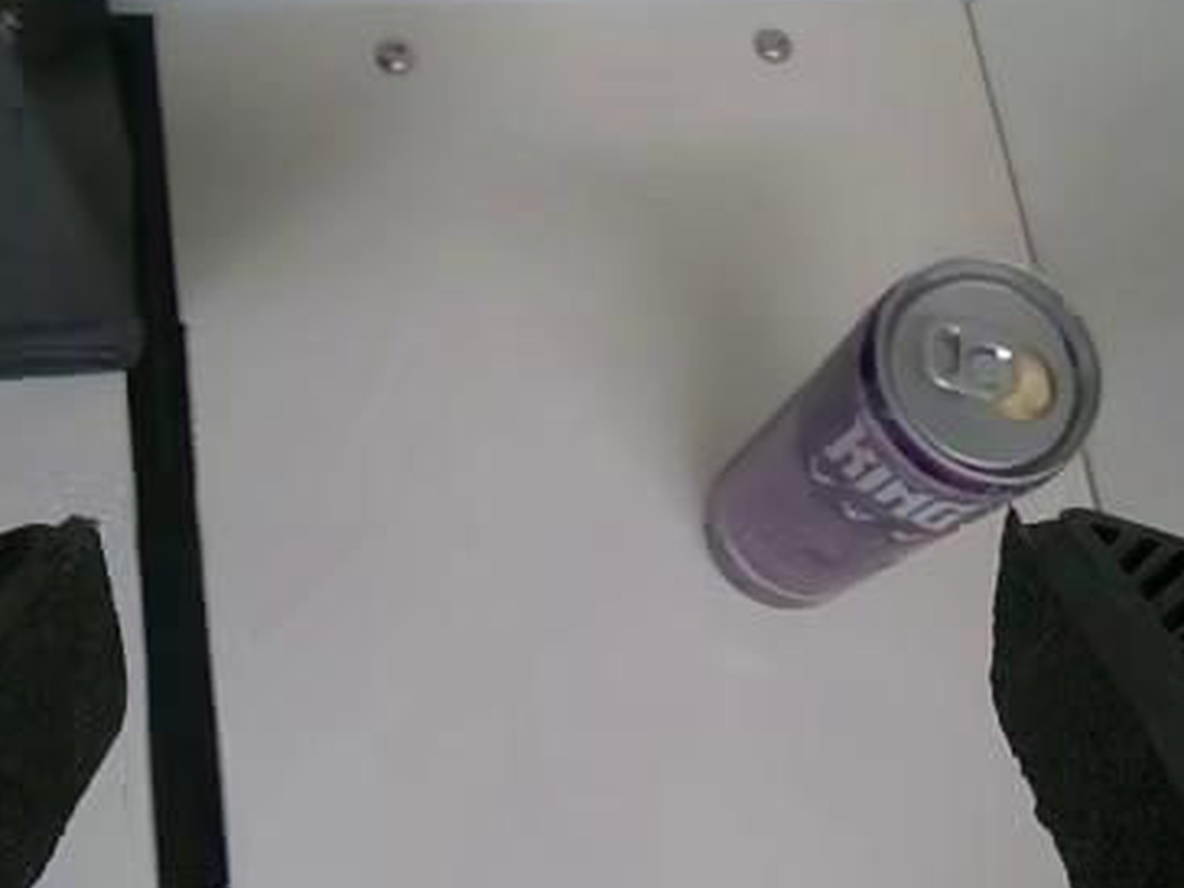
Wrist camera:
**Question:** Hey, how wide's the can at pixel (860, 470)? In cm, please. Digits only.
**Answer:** 5.1

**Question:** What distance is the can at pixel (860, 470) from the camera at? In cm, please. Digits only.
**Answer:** 29.9

